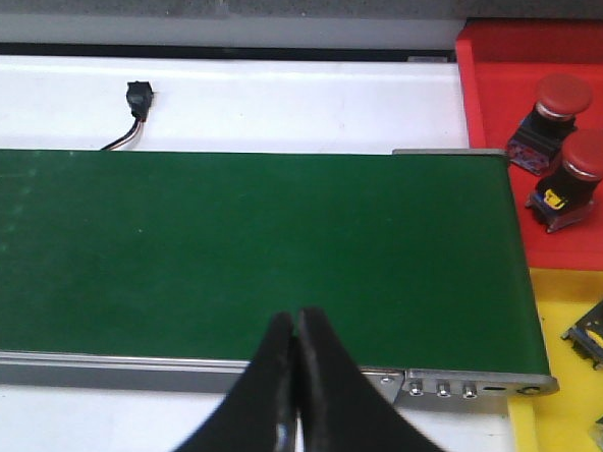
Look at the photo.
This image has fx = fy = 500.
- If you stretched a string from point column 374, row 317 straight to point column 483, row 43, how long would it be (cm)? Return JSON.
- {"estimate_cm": 31.2}
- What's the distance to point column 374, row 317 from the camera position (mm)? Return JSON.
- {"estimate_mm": 288}
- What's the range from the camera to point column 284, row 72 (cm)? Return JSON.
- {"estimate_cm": 49.2}
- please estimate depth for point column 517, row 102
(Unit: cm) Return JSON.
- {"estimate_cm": 45.9}
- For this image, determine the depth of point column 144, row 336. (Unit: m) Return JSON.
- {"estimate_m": 0.286}
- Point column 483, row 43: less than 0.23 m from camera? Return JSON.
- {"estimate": false}
